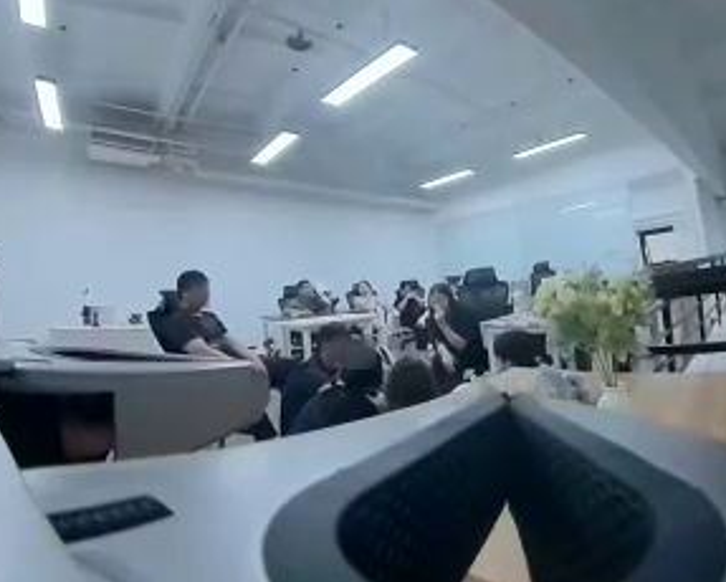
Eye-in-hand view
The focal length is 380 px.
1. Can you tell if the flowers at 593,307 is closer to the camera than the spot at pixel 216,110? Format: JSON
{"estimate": true}
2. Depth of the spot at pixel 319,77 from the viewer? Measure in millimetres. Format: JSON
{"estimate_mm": 4467}
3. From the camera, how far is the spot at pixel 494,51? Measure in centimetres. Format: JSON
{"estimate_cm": 360.5}
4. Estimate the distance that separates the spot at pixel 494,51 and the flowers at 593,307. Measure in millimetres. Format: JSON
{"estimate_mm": 4201}
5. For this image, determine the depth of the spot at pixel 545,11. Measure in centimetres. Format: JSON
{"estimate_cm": 120.2}
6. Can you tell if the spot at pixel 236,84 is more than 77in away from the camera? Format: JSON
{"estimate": true}
